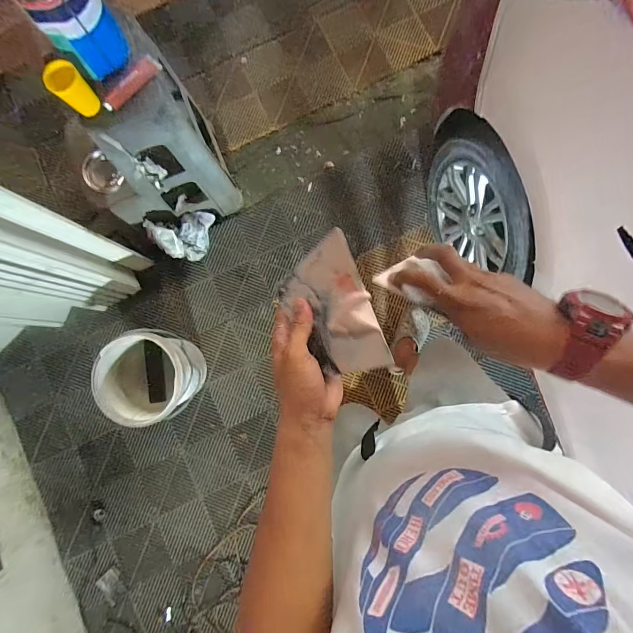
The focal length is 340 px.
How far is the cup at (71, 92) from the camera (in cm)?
84.6
